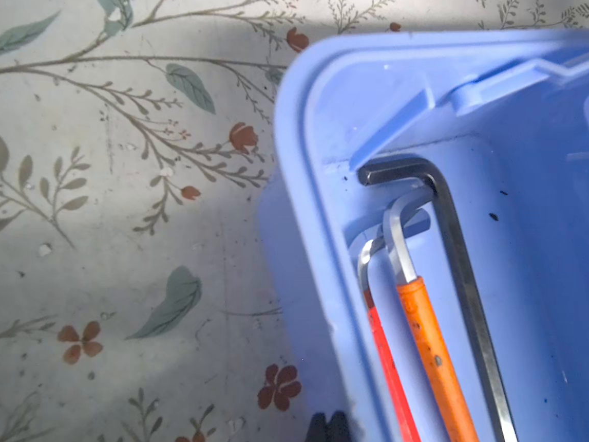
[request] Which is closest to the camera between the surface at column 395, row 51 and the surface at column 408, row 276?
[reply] the surface at column 395, row 51
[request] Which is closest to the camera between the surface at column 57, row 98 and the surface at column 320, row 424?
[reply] the surface at column 320, row 424
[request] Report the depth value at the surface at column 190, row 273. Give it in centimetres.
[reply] approx. 13.1cm
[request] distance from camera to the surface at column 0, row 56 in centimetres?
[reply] approx. 12.8cm
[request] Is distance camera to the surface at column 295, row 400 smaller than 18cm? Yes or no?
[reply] yes
